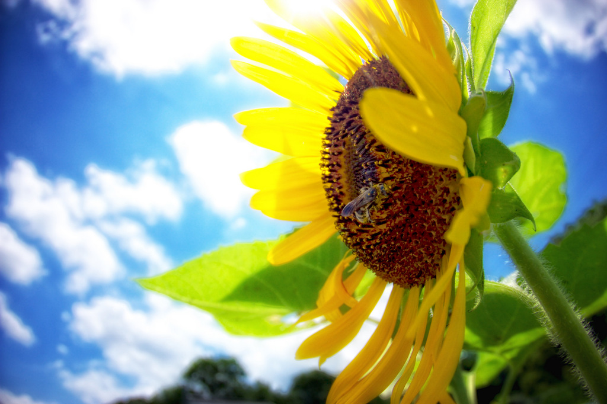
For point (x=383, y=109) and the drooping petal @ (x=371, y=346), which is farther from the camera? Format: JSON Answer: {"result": "drooping petal @ (x=371, y=346)"}
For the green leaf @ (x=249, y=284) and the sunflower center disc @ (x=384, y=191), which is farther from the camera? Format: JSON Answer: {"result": "green leaf"}
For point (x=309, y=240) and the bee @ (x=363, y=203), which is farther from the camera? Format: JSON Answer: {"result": "point (x=309, y=240)"}
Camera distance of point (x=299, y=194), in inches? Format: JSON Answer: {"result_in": 8.0}
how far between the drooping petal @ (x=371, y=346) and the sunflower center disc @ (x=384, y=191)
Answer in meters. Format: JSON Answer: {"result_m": 0.055}
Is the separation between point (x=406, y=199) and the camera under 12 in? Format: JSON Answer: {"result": true}
